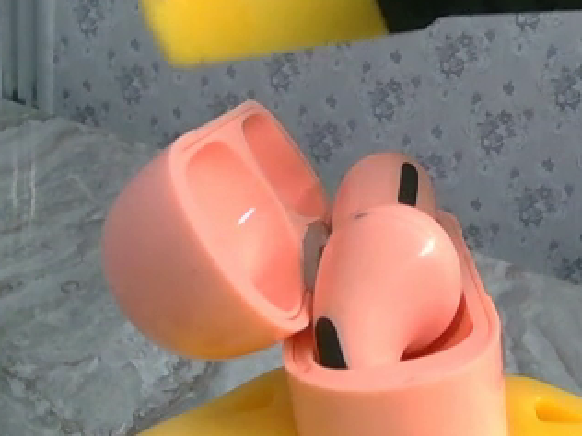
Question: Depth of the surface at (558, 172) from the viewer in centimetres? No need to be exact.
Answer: Around 67 cm

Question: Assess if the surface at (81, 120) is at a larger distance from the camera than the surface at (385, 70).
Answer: Yes

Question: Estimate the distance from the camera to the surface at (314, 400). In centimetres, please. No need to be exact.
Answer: Around 7 cm

